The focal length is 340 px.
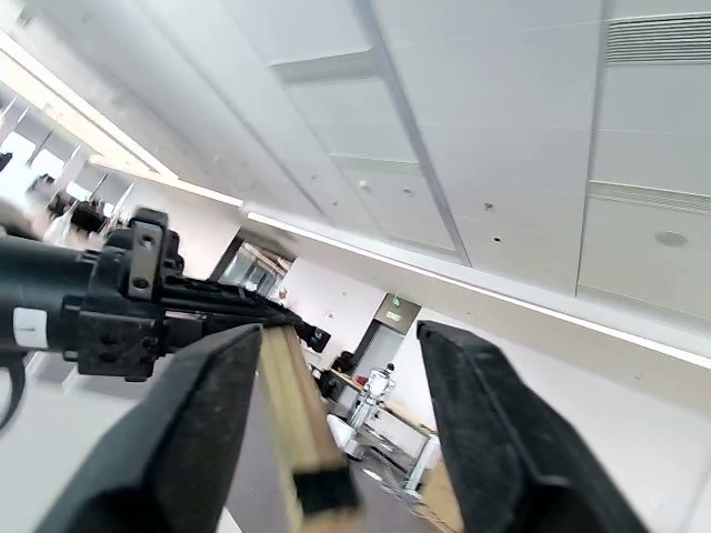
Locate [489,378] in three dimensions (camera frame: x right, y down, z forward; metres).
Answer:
(0.027, 0.016, 0.065)

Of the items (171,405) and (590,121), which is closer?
(171,405)

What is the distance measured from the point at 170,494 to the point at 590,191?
2181mm

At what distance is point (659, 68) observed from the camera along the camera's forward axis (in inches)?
44.91

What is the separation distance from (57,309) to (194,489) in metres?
0.154

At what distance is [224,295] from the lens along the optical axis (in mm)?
188

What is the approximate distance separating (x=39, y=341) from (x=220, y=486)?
6.15 inches

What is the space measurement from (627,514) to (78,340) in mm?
205

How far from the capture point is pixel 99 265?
16.0 centimetres

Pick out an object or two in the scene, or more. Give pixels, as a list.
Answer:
- bar (294, 422)

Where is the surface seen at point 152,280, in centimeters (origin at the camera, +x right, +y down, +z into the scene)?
(-9.6, -0.7, 16.5)

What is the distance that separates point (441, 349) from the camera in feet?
0.270

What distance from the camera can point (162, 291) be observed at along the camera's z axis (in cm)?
17.3

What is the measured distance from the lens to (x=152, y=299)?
0.548 ft

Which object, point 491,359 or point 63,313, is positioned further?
point 63,313

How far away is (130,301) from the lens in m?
0.163

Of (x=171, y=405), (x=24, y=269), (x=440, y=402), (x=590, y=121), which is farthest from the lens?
(x=590, y=121)

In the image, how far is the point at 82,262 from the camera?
170mm
